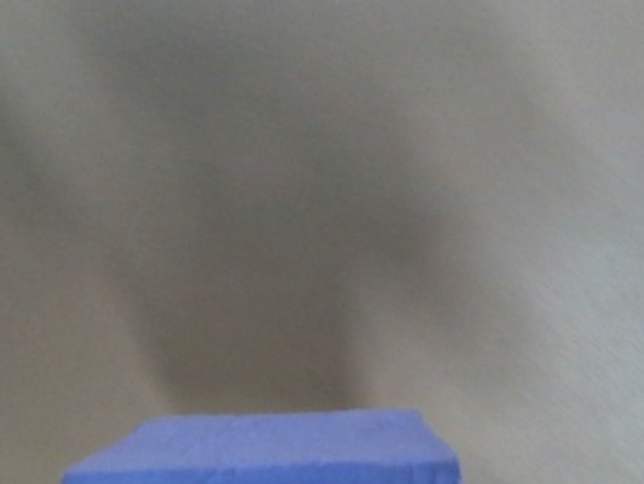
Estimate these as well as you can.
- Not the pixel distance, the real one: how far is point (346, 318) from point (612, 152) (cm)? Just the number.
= 9.7
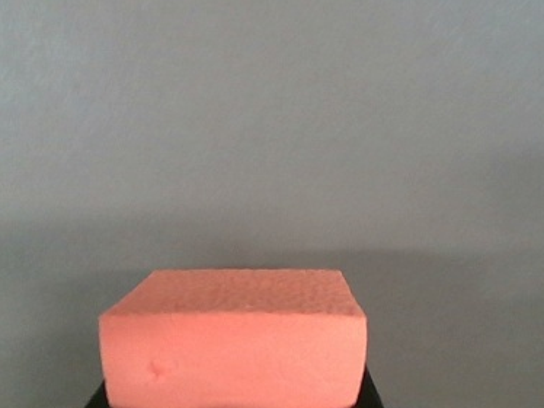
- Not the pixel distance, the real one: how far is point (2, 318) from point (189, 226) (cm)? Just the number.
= 10.1
